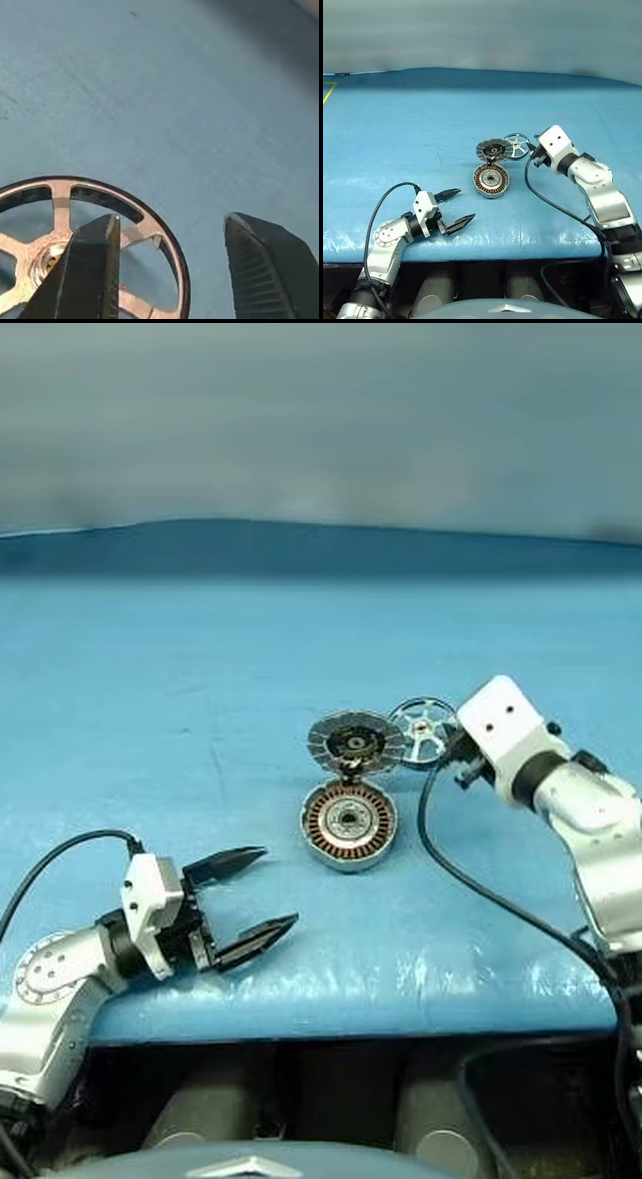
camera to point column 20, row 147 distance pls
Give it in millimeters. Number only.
207
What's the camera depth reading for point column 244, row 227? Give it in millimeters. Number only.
91
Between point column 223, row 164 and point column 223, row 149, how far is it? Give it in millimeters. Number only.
13
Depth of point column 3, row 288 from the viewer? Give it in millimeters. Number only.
160
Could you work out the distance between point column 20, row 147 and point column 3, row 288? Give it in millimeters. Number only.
71
